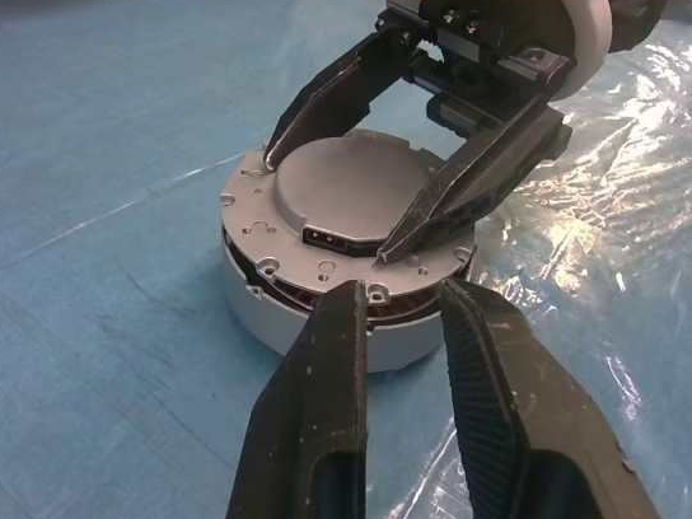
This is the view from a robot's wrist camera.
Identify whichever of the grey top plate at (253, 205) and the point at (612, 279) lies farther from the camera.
The point at (612, 279)
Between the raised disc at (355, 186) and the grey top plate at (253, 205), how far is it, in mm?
Roughly 35 mm
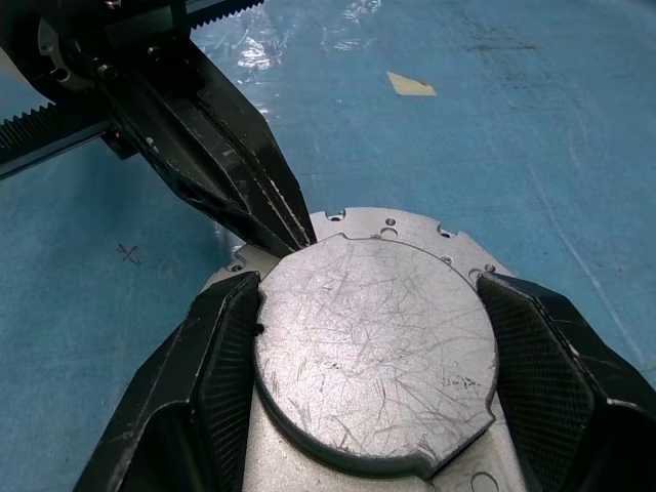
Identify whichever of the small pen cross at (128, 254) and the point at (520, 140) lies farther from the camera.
The point at (520, 140)
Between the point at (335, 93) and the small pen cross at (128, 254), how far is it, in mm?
Roughly 150 mm
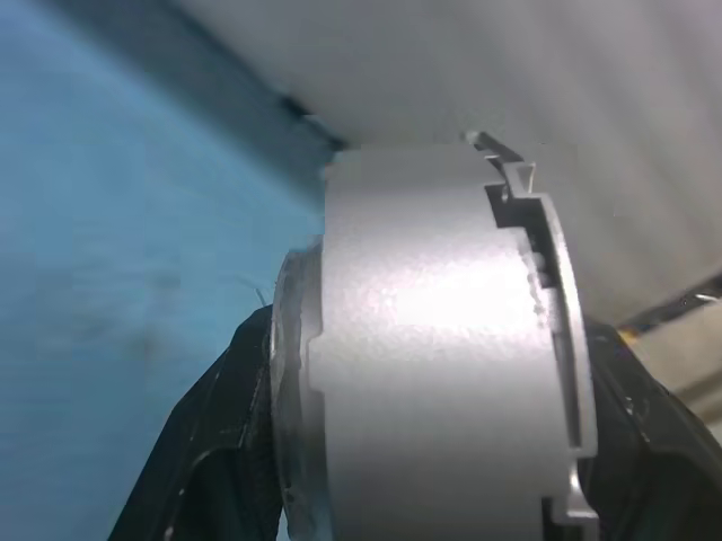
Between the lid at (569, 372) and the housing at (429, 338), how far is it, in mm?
Roughly 22 mm
